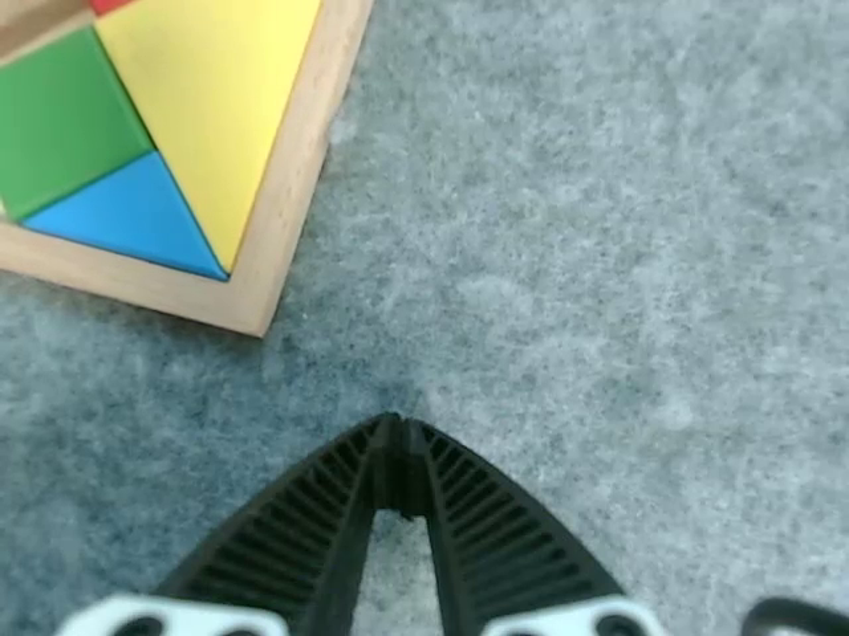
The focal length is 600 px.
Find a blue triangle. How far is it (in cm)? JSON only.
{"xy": [126, 219], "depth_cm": 12.7}
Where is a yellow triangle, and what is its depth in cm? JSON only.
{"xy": [214, 93], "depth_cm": 13.2}
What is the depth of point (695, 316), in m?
0.136
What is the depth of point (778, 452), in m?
0.131
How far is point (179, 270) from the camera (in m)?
0.127
